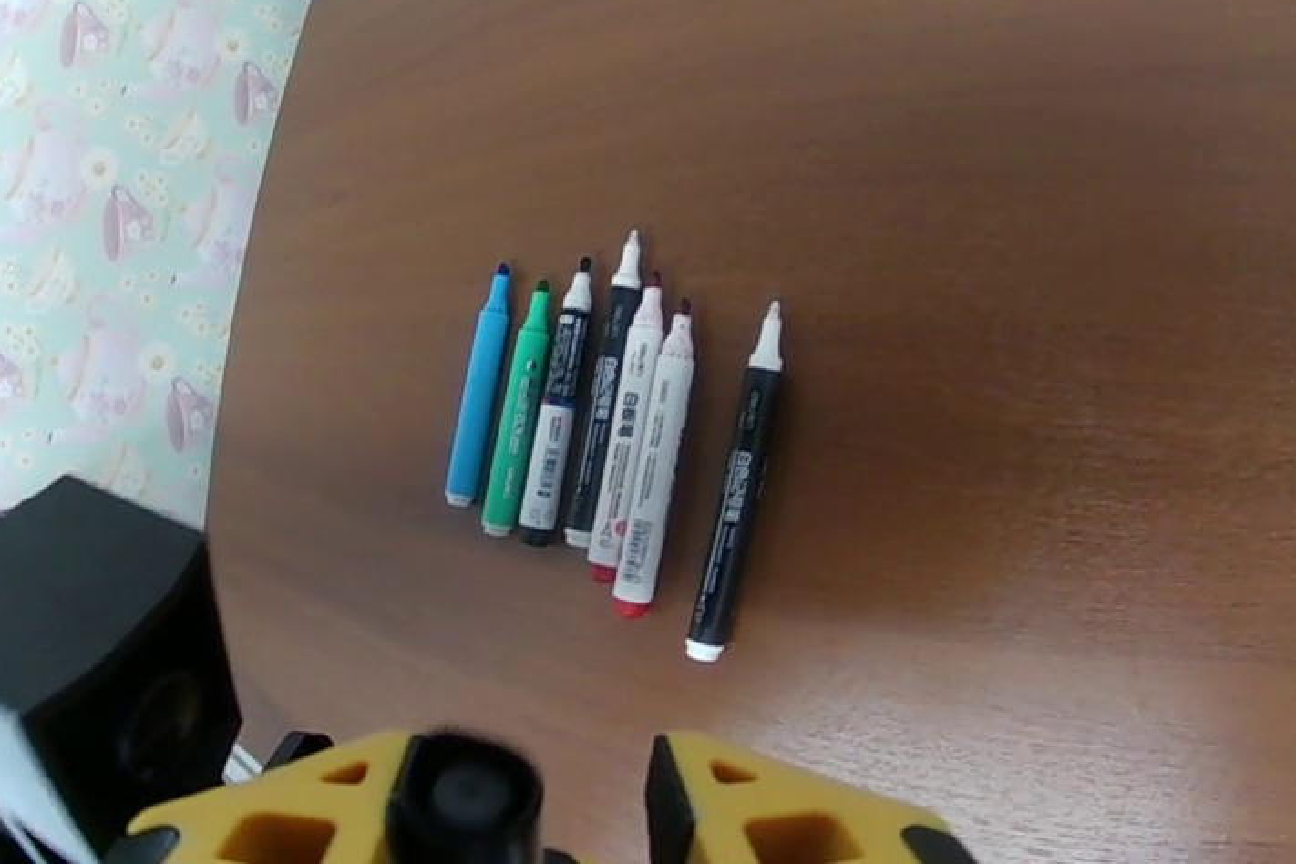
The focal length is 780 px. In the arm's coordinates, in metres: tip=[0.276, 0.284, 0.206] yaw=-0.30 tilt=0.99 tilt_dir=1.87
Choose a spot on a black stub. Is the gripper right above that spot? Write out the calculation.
Black stub: at (463, 799)
Spot straight below the gripper: (574, 751)
Error right in the picture ≈ 0.006 m, ignoring height (the point only appears left of the landing spot because of the viewpoint)
Error up in the picture ≈ -0.001 m
Picture right, in the arm's axes = (cos(yaw), sin(yaw)) = (cos(-0.30), sin(-0.30)) = (0.955, -0.296)
Picture up, in the arm's axes = (-sin(yaw), cos(yaw)) = (0.296, 0.955)
Move = error right · picture right + error up · picture up = 0.006 · (0.955, -0.296) + (-0.001) · (0.296, 0.955) = (0.005, -0.003) m
New position = tip + move = (0.276, 0.284) + (0.005, -0.003) = (0.281, 0.281) m
Distance to move = √(0.005² + (-0.003)²) = 0.006 m
Lined up (within 0.02 m)? 0.006 < 0.02, so yes
